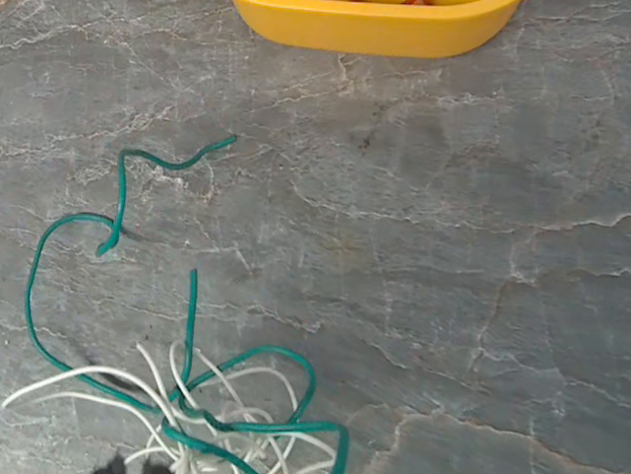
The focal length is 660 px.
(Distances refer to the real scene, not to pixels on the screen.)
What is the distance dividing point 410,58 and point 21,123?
0.725 ft

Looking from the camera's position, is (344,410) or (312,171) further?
(312,171)

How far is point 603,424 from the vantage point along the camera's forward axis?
0.324 metres

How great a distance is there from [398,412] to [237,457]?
7.4cm

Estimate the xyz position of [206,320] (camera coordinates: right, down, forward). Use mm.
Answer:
(-55, 38, 337)

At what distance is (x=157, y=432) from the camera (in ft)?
1.076

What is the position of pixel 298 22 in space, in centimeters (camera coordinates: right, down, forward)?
(-0.8, -9.5, 31.5)

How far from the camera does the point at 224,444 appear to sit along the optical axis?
0.326 m

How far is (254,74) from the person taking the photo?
14.26 inches

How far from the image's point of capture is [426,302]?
1.101 feet

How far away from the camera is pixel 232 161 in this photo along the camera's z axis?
35.3cm

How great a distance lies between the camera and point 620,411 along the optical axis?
1.066 ft

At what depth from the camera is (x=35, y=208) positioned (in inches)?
13.89

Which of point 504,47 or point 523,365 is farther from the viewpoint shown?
point 504,47

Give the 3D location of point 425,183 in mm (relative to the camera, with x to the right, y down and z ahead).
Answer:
(49, -26, 346)

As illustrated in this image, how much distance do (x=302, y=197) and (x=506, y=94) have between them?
107 millimetres

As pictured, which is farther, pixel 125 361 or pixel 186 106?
pixel 186 106

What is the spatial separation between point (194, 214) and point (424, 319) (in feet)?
0.384

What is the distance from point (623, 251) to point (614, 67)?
0.082 meters

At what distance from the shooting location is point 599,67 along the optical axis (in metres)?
0.354

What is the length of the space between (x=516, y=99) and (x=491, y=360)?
4.53 inches
